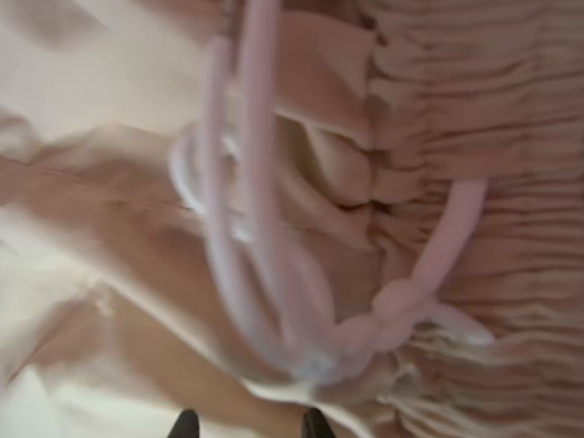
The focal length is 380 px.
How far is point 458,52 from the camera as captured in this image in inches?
3.11

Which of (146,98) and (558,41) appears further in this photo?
(146,98)

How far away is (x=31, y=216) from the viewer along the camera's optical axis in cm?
11.7

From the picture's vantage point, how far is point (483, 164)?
0.08 metres

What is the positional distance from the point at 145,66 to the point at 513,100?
8.4cm

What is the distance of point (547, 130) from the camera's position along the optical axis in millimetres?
79

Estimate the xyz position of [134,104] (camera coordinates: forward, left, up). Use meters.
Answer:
(0.105, 0.046, 0.031)

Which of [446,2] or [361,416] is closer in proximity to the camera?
[446,2]

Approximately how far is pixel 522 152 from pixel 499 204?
0.01m

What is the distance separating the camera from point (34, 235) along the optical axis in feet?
0.38

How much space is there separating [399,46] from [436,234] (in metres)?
0.04

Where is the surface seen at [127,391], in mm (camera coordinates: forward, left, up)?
(127, 59, -57)

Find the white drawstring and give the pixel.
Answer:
(238, 182)

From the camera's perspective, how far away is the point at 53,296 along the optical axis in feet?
0.51

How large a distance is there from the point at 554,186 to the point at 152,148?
0.326ft

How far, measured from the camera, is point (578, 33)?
7.3 centimetres

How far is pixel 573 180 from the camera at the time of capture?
8.0 cm
